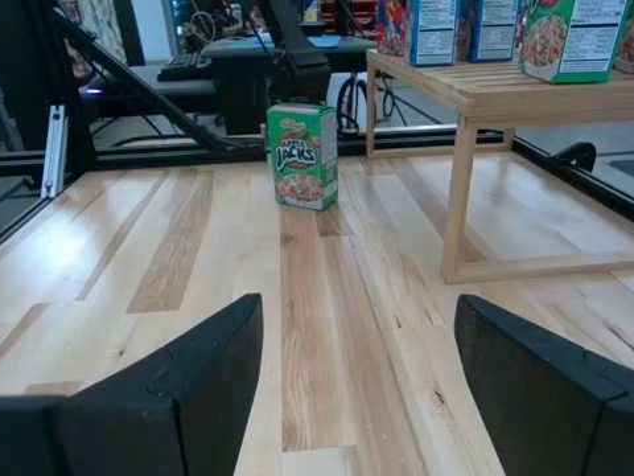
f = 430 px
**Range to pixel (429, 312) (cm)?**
Approximately 35.7 cm.

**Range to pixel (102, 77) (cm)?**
Approximately 101.4 cm.

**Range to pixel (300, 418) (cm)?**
Approximately 27.1 cm.

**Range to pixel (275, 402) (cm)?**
Approximately 28.4 cm.

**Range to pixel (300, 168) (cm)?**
Approximately 53.0 cm.

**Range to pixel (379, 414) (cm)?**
Approximately 27.0 cm.

